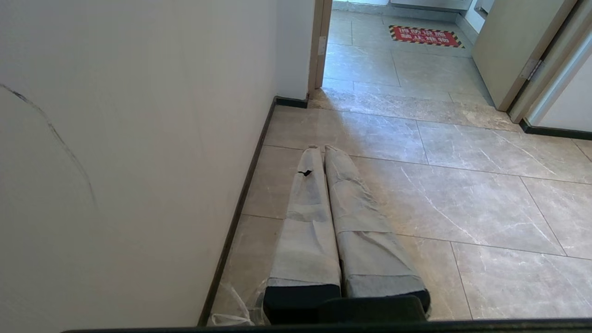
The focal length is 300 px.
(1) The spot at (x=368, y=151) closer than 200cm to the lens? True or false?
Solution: True
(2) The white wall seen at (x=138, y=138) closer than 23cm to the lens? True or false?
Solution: False
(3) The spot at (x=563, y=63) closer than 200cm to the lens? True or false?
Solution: True
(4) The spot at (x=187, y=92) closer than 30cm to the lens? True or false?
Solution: False
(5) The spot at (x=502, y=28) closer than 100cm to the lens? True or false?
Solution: False
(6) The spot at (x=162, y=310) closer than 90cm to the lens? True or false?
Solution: True
